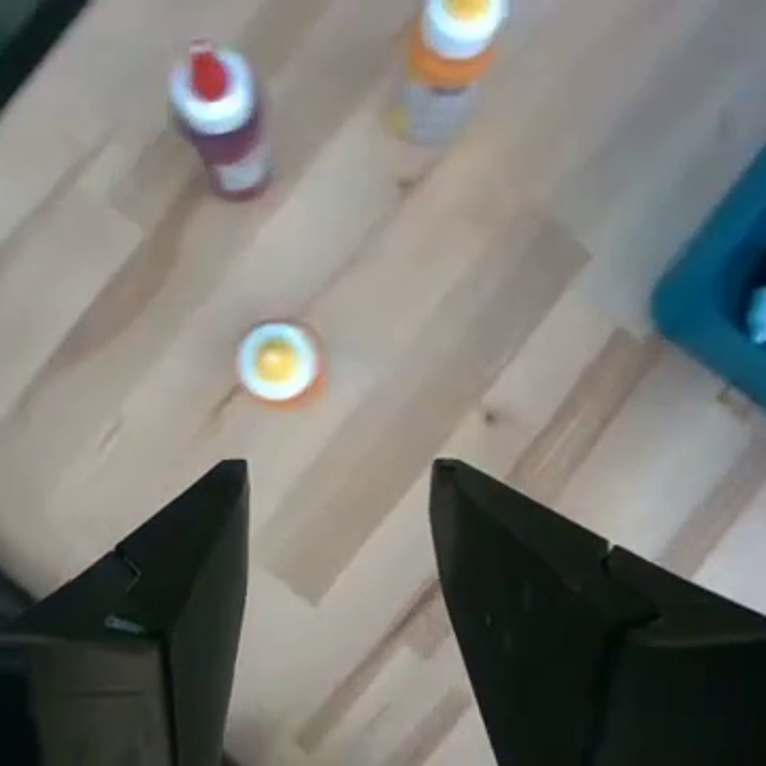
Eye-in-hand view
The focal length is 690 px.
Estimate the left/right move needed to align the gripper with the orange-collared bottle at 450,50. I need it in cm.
4.9 right
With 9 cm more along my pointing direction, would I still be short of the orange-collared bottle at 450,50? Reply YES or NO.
YES
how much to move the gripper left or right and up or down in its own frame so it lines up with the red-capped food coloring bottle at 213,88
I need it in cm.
3.6 left / 6.7 up
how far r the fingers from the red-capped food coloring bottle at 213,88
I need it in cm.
18.1
